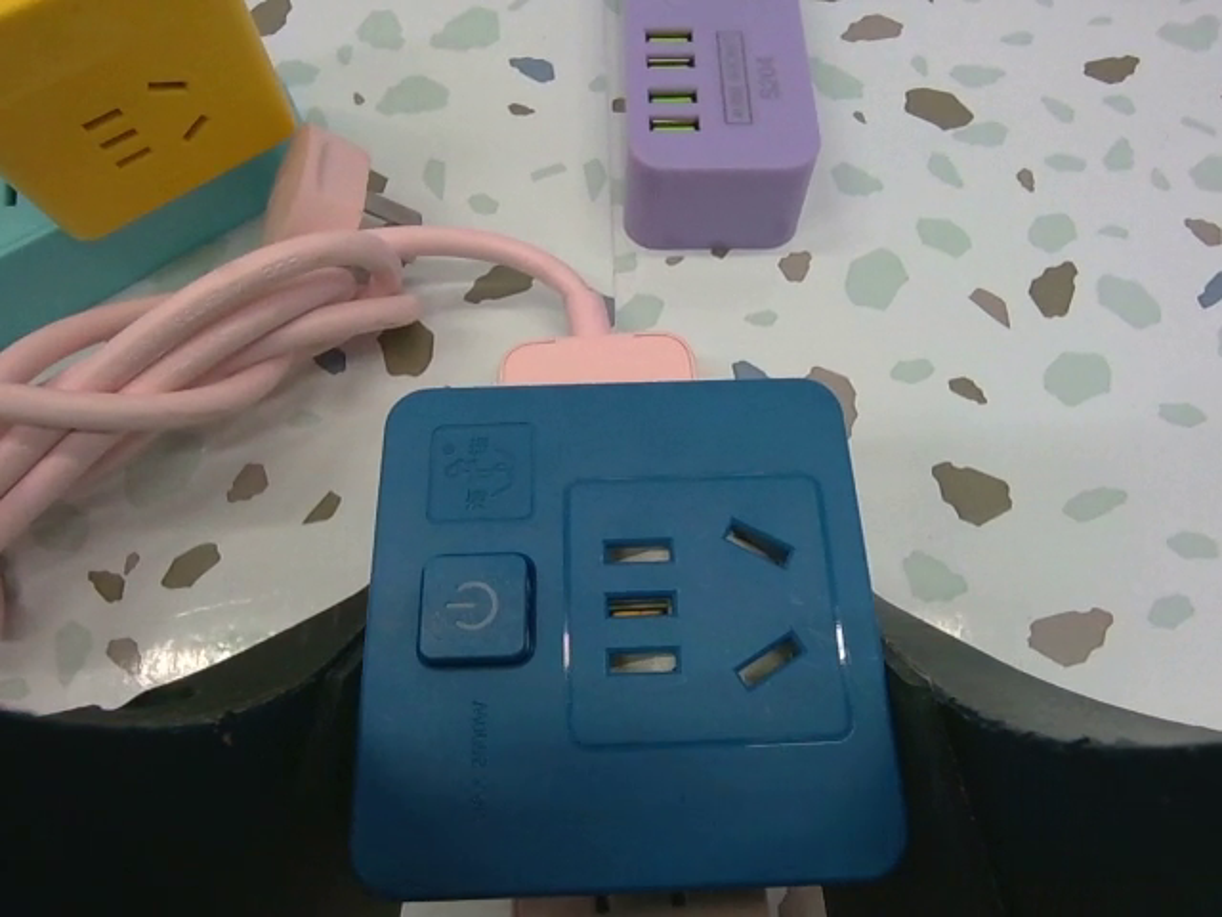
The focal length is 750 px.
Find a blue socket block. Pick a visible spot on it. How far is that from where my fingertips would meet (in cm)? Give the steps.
Where the fingertips would meet: at (619, 560), depth: about 14.9 cm
Blue socket block: at (625, 696), depth: about 7.9 cm
Forward = object depth - fingertip depth = 7.9 - 14.9 = -7.0 cm
Right of the fingertips: about 0.1 cm
Down from the fingertips: about 0.6 cm
Distance = sqrt(forward^2 + right^2 + down^2) = sqrt((-7.0)^2 + 0.1^2 + 0.6^2) = 7.0 cm
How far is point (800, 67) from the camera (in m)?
0.19
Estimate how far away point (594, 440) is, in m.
0.09
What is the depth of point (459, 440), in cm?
9.1
